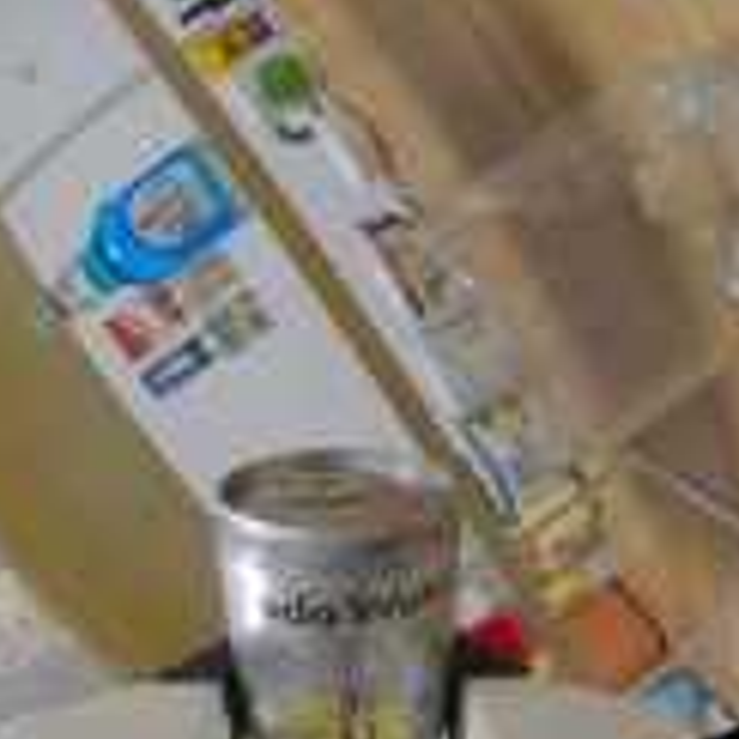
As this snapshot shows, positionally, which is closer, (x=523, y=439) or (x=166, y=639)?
(x=523, y=439)

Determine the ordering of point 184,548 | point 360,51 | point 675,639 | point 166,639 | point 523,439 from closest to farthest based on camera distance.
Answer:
point 523,439 < point 166,639 < point 184,548 < point 360,51 < point 675,639

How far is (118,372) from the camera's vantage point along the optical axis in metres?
1.934

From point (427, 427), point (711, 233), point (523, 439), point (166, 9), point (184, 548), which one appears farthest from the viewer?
point (166, 9)

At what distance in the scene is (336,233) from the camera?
1.951 m

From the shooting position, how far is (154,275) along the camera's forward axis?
7.22 inches

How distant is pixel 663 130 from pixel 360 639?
113 mm

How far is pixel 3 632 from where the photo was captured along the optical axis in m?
0.191

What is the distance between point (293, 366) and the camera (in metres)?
2.021

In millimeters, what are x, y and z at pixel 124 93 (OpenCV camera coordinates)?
(-173, -202, 316)

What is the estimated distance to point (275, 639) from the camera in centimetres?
8.8

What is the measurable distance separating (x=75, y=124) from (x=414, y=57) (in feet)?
0.822

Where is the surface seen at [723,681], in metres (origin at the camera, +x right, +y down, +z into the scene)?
(0.431, 0.362, 0.428)

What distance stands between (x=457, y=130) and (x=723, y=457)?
11.59 inches

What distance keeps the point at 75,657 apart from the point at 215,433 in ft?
3.823

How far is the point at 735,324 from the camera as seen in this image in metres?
0.091

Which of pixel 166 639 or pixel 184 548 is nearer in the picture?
pixel 166 639

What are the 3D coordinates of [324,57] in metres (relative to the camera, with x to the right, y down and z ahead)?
(-0.043, -0.343, 0.507)

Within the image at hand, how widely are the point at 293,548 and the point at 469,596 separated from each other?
1.560 m

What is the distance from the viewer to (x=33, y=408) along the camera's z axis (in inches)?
9.60

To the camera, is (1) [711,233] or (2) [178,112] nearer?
(1) [711,233]

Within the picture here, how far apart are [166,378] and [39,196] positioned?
0.940m

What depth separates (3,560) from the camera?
0.557 ft
